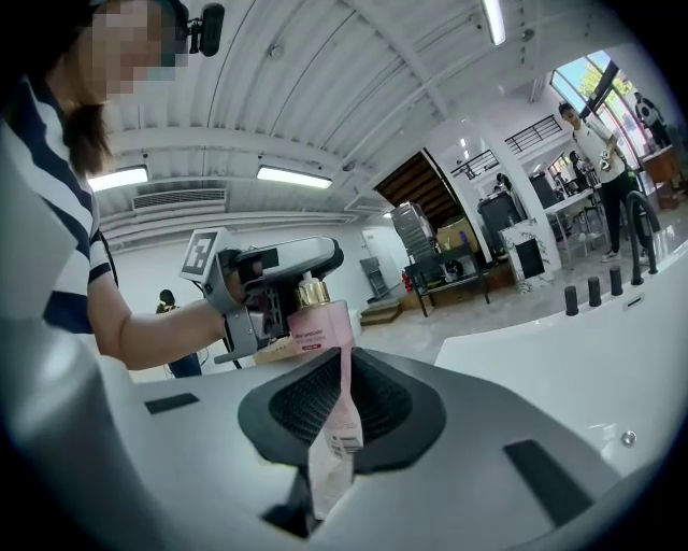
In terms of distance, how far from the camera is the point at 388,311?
317.6cm

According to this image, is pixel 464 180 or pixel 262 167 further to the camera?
pixel 464 180

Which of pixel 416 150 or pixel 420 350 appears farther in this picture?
pixel 416 150

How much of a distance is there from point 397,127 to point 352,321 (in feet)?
11.096

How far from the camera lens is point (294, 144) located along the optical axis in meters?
1.758

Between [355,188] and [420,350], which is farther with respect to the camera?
[355,188]

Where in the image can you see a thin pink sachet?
(333, 451)

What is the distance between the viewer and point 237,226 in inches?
101.12

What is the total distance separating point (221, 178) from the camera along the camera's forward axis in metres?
1.598

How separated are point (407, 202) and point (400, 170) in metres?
0.862

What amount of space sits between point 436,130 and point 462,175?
1.391 metres

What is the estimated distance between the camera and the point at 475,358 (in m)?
0.402

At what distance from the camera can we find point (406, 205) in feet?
9.488

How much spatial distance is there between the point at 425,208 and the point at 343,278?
108.50 inches

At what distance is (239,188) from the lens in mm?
2087

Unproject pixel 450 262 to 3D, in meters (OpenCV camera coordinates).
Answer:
(1.826, -0.146, 2.502)

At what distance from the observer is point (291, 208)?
3291 millimetres

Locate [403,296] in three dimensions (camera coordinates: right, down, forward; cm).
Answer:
(119.6, 52.6, 316.2)
